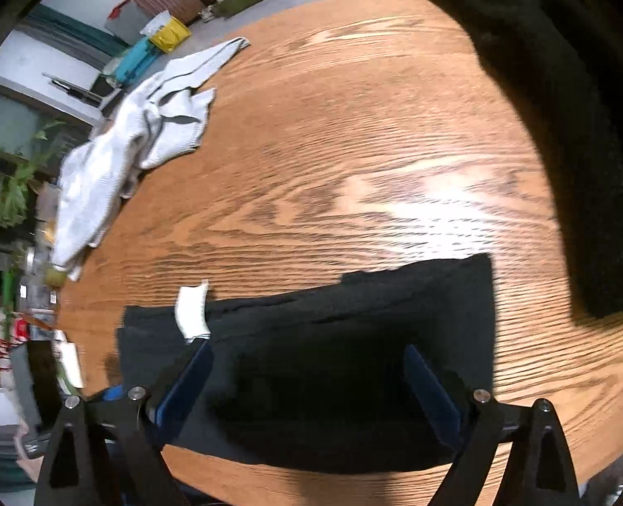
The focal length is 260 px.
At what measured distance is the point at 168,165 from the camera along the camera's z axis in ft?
0.910

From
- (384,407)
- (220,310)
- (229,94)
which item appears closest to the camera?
(384,407)

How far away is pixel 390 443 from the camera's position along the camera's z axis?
131 mm

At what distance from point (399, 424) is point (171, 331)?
0.671 ft

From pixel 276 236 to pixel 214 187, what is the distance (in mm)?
93

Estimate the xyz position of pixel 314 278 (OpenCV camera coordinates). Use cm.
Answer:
(0.2, 1.9, 18.6)

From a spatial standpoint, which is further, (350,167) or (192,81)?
(192,81)

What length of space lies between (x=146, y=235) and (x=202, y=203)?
10.0 centimetres

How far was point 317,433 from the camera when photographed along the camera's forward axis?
14.8cm

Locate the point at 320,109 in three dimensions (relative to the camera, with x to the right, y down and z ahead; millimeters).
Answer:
(9, -134, 213)

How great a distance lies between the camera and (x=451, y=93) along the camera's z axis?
0.568 feet

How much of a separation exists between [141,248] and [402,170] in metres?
0.298

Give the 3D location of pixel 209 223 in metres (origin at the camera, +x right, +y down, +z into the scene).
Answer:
(-0.098, -0.030, 0.232)

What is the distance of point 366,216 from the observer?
18.1cm

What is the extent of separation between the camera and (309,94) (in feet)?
0.729

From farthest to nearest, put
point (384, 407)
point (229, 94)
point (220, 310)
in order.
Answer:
point (229, 94)
point (220, 310)
point (384, 407)

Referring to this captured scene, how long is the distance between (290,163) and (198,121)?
152 millimetres

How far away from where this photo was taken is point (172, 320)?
0.679 ft

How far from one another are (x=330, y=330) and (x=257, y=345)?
2.21 inches

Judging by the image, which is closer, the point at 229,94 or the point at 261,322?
the point at 261,322

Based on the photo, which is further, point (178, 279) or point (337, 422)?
point (178, 279)

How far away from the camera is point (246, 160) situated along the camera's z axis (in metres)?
0.230

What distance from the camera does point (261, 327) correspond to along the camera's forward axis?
0.178 meters
